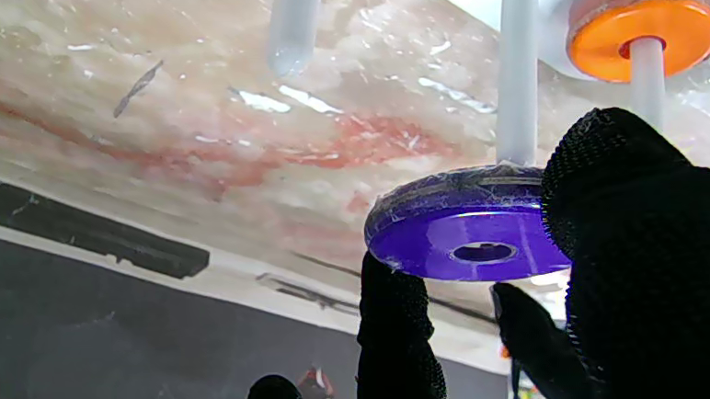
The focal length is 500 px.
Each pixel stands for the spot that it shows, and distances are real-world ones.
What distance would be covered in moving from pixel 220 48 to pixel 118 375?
396mm

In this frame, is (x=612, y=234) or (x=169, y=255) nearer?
(x=612, y=234)

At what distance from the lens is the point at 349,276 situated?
0.787 metres

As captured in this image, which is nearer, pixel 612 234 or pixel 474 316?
pixel 612 234

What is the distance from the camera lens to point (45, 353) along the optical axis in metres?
0.452

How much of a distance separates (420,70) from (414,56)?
0.044 feet

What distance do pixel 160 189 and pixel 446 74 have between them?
35.7 centimetres

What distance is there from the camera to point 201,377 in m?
0.567

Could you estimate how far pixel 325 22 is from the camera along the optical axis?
9.68 inches

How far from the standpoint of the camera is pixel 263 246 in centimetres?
67.7

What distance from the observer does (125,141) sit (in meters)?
0.404

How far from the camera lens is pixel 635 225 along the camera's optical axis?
6.8 centimetres

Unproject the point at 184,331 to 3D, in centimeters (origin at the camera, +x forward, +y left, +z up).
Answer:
(56.8, 20.3, -15.7)

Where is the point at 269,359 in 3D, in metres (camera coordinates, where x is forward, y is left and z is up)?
(0.642, 0.114, -0.211)

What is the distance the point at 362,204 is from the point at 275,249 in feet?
0.788

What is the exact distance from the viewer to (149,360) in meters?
0.526

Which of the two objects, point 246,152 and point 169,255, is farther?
point 169,255
